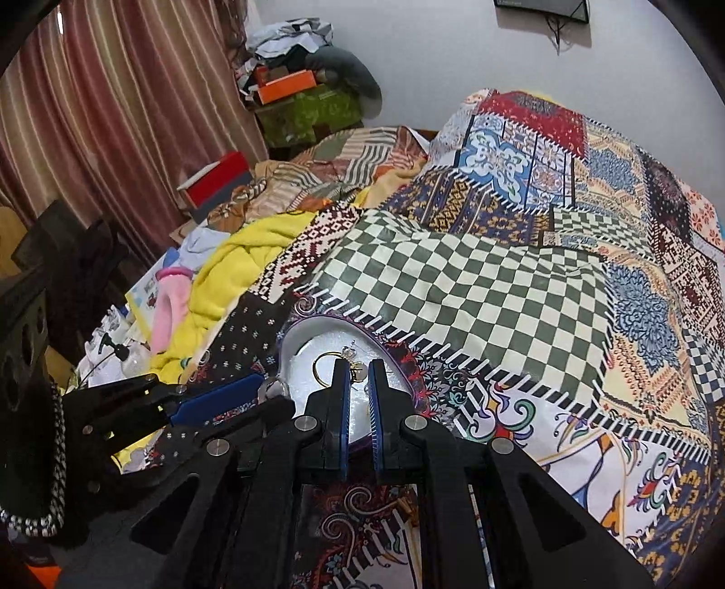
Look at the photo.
viewer distance to pixel x=243, y=340: 24.3 cm.
viewer distance to pixel x=346, y=437: 7.5 cm.
viewer distance to pixel x=570, y=151: 35.6 cm.
